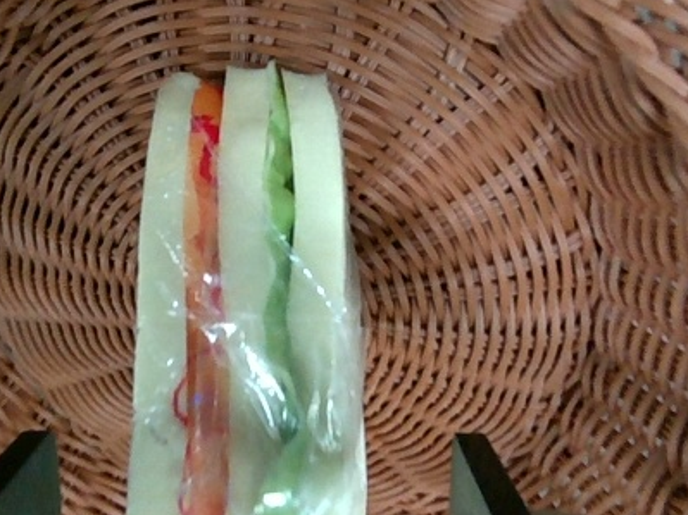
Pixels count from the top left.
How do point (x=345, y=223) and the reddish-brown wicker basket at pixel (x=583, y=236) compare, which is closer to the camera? Point (x=345, y=223).
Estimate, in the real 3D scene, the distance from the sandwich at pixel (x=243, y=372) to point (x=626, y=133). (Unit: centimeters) 10.4cm.
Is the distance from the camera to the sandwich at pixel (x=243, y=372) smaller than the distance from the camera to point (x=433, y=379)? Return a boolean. True
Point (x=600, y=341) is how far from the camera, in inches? 8.4in.
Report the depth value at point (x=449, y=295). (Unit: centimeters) 21.1cm.
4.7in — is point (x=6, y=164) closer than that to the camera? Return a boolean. False
